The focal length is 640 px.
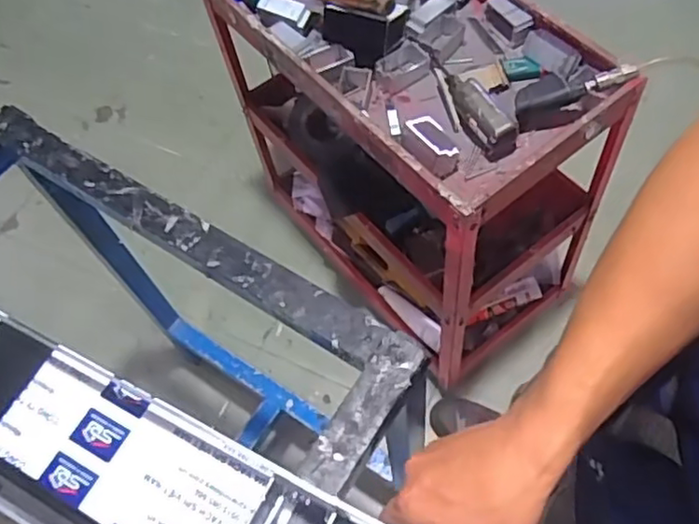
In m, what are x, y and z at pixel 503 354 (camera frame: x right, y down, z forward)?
(0.334, 0.197, 1.383)

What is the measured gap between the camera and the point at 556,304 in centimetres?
138.9

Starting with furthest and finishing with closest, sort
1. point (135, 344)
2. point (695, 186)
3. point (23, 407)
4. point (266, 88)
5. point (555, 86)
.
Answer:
point (135, 344) → point (266, 88) → point (555, 86) → point (23, 407) → point (695, 186)

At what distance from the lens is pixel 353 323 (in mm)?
632

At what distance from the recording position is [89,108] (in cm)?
191.9

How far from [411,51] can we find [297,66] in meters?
0.182

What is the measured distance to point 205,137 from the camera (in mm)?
1830

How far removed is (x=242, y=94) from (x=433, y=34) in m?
0.478

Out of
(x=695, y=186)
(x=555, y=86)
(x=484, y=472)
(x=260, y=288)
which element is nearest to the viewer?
(x=695, y=186)

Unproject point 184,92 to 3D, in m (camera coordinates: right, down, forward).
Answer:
(-0.506, -0.523, 1.969)

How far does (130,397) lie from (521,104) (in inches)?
24.95

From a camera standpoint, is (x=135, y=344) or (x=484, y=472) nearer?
(x=484, y=472)

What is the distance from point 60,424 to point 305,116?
0.825m

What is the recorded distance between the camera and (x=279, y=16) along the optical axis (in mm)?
1034

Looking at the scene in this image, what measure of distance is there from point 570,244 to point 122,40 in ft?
5.137

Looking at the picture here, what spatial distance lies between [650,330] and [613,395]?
0.043 metres

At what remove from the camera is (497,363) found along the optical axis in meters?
1.382

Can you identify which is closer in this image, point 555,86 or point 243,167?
point 555,86

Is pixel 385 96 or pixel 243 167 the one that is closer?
pixel 385 96

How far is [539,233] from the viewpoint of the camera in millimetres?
1164

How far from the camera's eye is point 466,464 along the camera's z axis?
0.392 meters

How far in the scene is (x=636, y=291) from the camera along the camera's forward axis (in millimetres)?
353

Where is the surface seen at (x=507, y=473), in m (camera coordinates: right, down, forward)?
(0.093, 0.123, 0.377)
